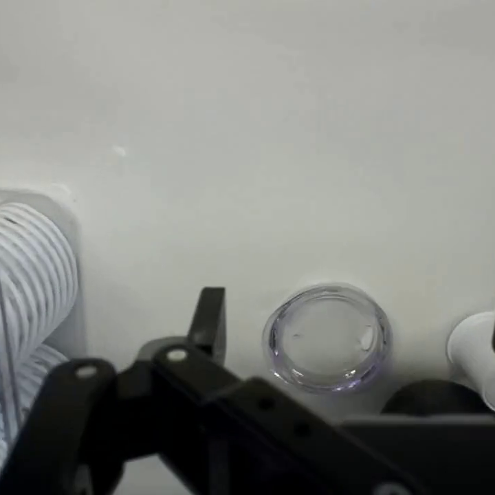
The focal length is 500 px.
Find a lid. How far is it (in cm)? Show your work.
Pixel: (330, 338)
Edges: (263, 342), (391, 336)
Apparent span = sqrt((391 - 263)^2 + (342 - 336)^2) = 128 px
Actual span: about 8.3 cm
Depth = focal length * actual span / apparent span = 500 * 8.3 / 128 = 32.4 cm
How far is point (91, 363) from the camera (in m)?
0.108
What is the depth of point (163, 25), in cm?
27.2
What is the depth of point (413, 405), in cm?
31.5
